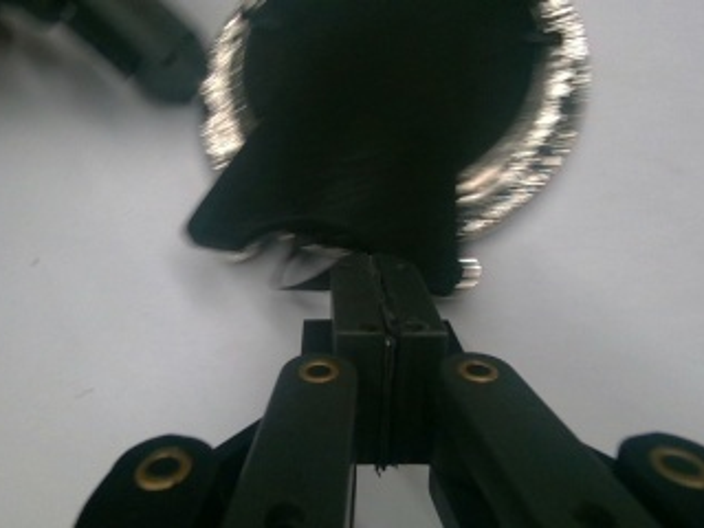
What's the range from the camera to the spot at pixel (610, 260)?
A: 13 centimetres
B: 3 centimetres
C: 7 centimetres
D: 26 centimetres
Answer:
A
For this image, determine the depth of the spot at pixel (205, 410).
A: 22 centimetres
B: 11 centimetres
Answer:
B
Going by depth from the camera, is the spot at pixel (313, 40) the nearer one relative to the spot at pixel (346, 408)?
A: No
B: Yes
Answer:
A
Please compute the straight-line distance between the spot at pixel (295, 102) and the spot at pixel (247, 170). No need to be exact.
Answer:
3 centimetres.
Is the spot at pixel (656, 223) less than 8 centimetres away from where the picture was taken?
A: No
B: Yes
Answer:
A
